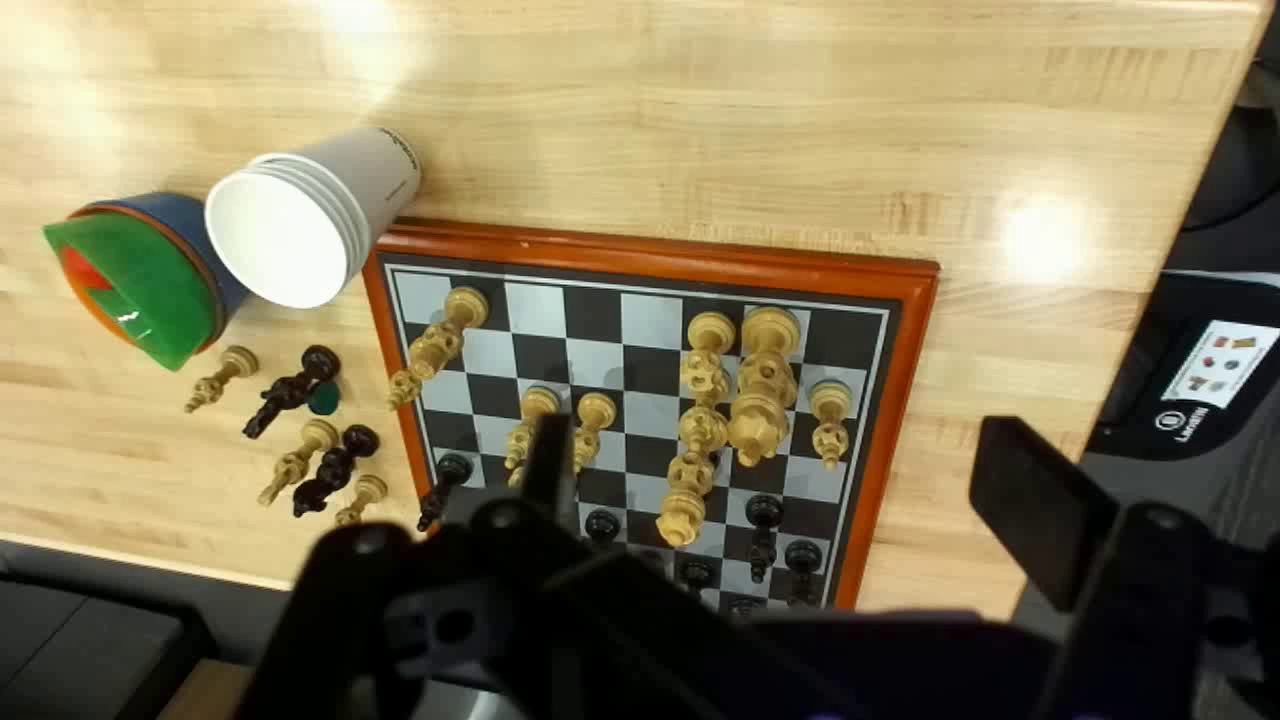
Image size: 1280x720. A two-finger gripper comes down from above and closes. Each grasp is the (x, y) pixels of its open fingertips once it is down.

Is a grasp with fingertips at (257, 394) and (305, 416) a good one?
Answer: Yes

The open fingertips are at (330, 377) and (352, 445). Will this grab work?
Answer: No

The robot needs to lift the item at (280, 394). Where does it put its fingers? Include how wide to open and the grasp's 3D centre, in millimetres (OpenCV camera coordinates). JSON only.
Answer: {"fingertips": [[279, 372], [289, 424]], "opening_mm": 54, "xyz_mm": [-273, 29, 560]}

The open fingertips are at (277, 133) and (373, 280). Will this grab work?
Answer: Yes

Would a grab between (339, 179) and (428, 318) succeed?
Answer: No

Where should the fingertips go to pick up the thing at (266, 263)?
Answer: [[246, 150], [366, 283]]

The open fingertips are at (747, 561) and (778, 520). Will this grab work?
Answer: Yes

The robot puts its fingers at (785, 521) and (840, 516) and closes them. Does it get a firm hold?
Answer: No

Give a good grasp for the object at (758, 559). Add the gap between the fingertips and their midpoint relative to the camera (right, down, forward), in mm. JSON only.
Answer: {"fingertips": [[739, 544], [791, 541]], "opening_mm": 38, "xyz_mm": [87, 128, 517]}

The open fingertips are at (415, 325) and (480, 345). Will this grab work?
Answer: Yes

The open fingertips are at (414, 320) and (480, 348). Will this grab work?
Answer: Yes

